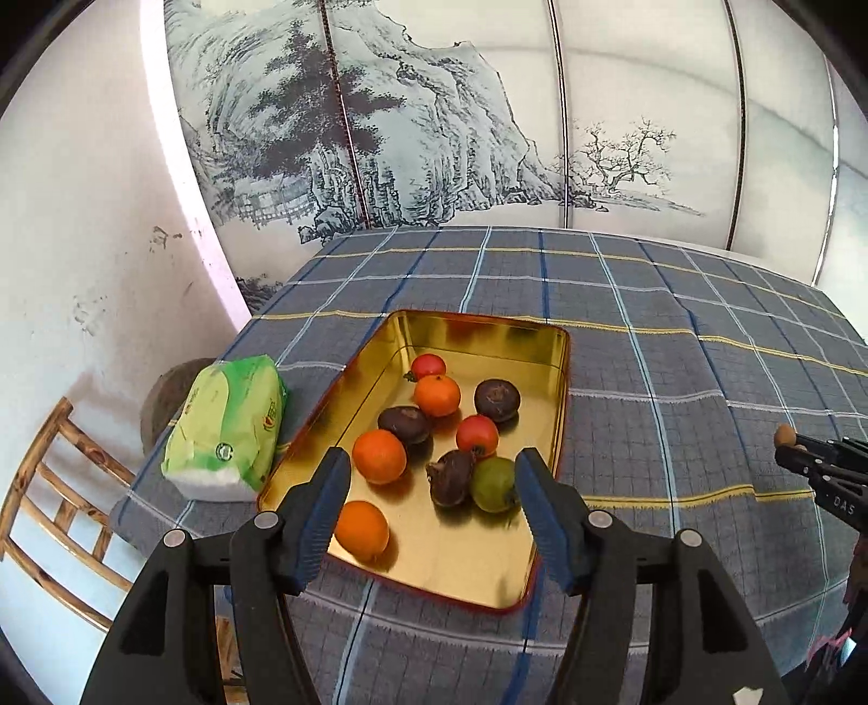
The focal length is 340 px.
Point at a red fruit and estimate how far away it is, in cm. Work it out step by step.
Location: (477, 434)
Endpoints: (458, 426), (497, 444)
Size in the image = sqrt((497 - 458)^2 + (444 - 426)^2) = 43 px
Physical size ≈ 3.1 cm
Distance = focal length * physical size / size in the image = 340 * 3.1 / 43 = 24.5 cm
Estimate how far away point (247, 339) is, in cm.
43.6
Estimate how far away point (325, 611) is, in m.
0.17
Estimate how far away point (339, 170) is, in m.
0.69
